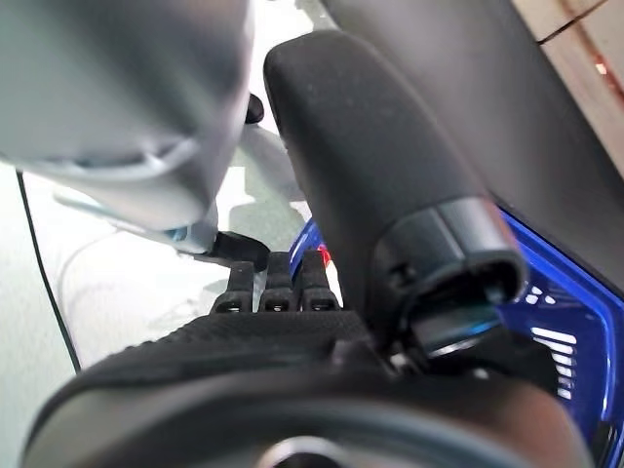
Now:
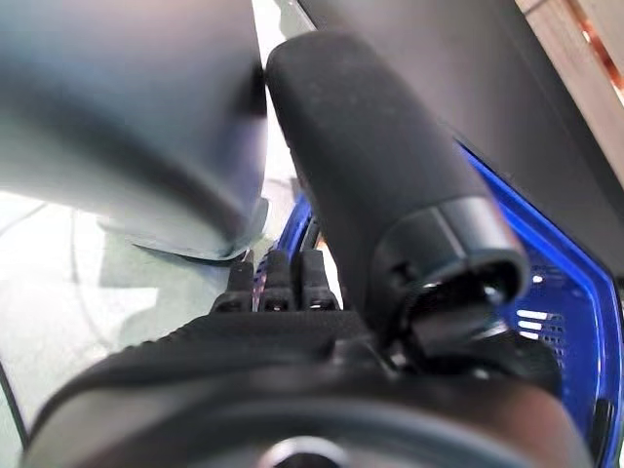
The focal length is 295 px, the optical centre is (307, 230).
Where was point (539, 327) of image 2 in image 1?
[553, 346]
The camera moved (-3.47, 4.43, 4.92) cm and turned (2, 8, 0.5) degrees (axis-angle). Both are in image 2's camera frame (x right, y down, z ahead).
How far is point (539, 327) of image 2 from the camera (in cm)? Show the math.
Match in image 1: (553, 346)
Lens distortion: small
Corrected for the turn = (553, 346) rotated by (-2, -8, -0.5) degrees = (494, 344)
Shift in x = 494 - 539 = -45 px
Pixels from centre = 494 - 307 = 187 px
Depth = (focal length * move right - pixels from centre * move ahead) / shift = (295 * (-3.47) - 187 * 4.92) / (-45) = (-1023.65 - 920.04) / (-45) = -1943.69 / (-45) = 43.2 cm
